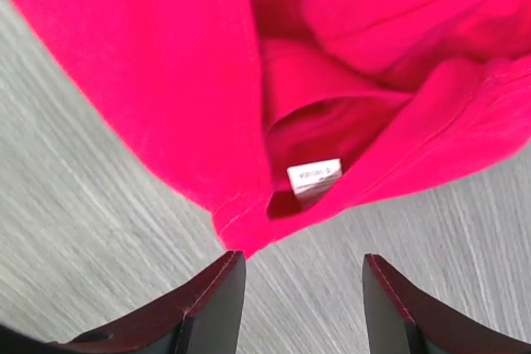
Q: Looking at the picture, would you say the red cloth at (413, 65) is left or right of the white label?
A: right
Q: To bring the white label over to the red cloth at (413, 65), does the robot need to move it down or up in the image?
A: up
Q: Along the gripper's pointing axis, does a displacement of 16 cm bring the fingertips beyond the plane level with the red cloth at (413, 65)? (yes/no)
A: yes
